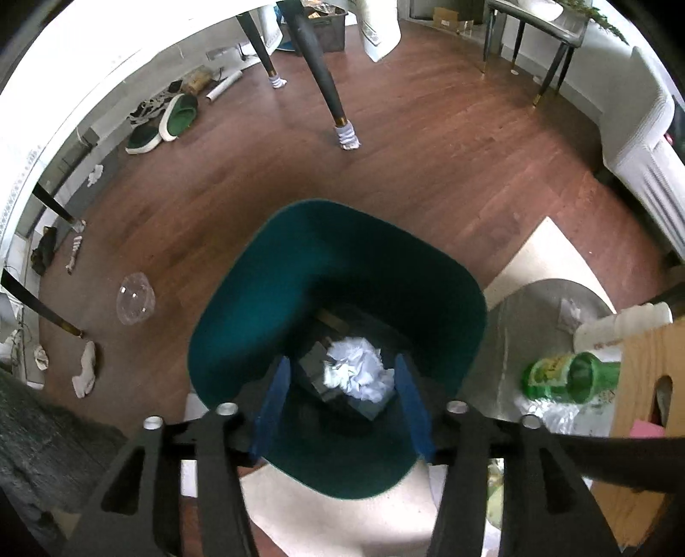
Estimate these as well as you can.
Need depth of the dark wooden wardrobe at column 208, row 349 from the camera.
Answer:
can't see any dark wooden wardrobe
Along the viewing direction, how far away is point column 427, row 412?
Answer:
about 7.7 cm
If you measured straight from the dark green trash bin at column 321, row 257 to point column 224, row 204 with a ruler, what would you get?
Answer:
about 43.7 cm
